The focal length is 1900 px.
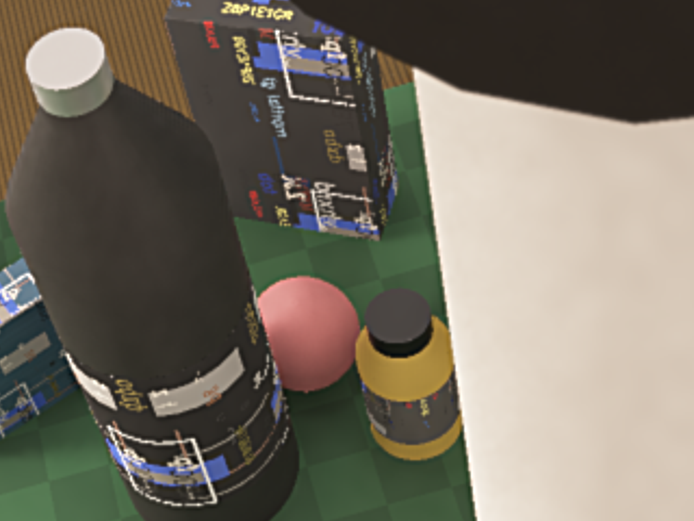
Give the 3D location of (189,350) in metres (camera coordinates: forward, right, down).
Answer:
(0.791, -0.065, 0.038)

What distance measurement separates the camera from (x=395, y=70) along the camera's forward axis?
2244mm

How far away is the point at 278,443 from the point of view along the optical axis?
0.899 metres

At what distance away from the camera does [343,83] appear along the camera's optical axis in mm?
911

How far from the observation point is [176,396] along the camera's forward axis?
0.813 metres

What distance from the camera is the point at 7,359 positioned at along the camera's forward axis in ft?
3.056

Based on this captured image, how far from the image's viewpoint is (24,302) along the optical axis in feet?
3.007

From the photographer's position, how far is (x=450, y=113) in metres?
0.320

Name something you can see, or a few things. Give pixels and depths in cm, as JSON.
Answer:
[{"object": "ball", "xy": [309, 333], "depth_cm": 92.6}]

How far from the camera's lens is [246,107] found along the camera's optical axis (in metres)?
0.949
